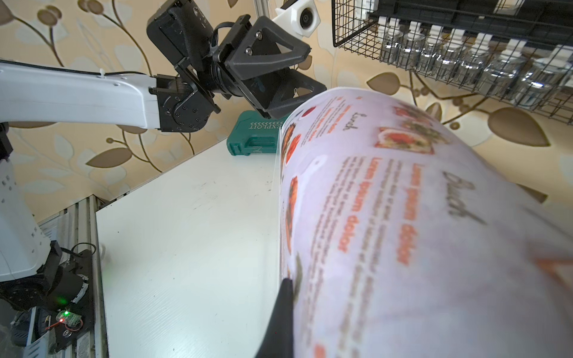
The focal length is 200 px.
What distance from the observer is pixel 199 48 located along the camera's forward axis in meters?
0.24

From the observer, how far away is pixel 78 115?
255 millimetres

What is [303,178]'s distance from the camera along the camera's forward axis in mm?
104

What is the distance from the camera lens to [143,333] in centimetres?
39.3

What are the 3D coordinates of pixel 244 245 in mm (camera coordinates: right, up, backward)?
(-110, -157, -477)

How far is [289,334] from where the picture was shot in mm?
65

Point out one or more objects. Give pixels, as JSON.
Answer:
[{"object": "paper", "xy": [403, 217]}]

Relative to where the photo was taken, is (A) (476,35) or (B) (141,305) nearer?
(A) (476,35)

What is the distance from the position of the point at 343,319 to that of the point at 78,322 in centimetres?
60.5

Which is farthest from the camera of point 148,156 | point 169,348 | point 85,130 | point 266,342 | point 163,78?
point 148,156

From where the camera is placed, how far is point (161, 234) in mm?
531

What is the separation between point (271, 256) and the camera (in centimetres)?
45.2

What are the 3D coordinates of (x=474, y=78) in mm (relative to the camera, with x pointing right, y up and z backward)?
(191, 95, -209)

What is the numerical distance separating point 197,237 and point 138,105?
337 mm

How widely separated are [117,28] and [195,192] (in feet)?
1.41

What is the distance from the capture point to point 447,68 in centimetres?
22.1

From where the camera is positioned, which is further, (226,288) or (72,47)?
(72,47)

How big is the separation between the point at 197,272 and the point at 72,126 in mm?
508
